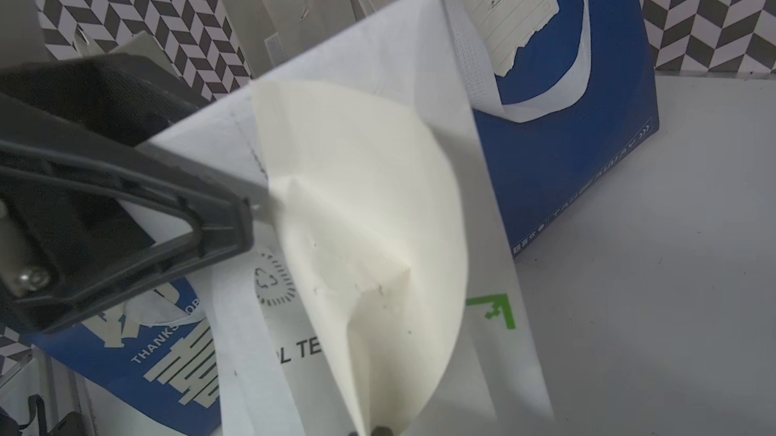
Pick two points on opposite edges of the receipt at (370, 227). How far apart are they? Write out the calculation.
Physical size ≈ 7.8 cm
Endpoints: (342, 86), (410, 423)
Size in the image = √((410 - 342)² + (423 - 86)²) = 344 px
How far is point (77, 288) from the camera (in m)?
0.11
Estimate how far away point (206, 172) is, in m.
0.10
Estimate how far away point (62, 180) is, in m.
0.09
